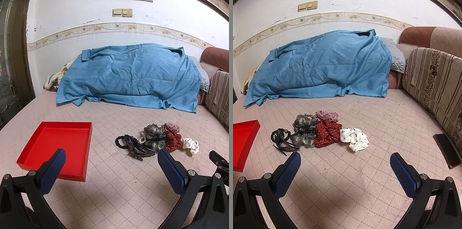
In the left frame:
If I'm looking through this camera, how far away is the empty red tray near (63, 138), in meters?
0.376
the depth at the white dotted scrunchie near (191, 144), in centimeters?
29.9
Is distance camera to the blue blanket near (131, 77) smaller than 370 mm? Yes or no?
no
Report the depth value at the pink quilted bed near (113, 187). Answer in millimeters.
236
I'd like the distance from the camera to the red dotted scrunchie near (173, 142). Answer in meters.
0.317
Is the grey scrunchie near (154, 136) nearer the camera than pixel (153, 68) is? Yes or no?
yes
